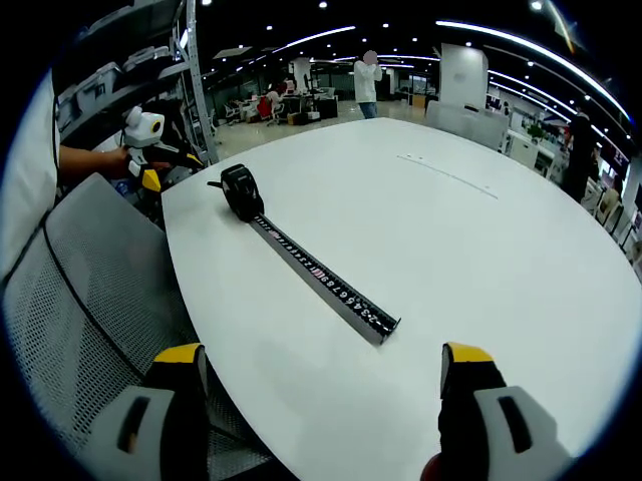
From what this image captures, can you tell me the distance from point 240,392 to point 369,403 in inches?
4.51

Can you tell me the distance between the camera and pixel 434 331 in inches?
7.13

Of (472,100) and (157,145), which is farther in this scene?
(472,100)

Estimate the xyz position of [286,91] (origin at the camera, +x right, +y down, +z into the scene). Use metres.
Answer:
(-0.939, -3.855, 4.141)

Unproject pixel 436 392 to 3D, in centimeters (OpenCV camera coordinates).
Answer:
(10.0, 12.8, 13.6)

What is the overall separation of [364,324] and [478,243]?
0.229 m

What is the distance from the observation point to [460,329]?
6.95 inches

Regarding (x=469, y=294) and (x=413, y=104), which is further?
(x=413, y=104)

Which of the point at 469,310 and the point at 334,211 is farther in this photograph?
the point at 334,211

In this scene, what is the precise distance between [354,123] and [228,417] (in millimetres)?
1041

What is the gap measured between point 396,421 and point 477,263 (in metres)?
0.225

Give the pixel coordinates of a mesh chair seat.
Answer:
[91,302]

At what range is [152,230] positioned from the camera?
0.307 m

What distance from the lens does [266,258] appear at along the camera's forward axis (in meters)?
0.270

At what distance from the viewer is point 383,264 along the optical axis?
25.0 cm

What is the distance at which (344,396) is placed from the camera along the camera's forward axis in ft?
0.482

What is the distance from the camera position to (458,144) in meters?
0.649

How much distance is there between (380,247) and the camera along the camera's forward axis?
0.271 meters
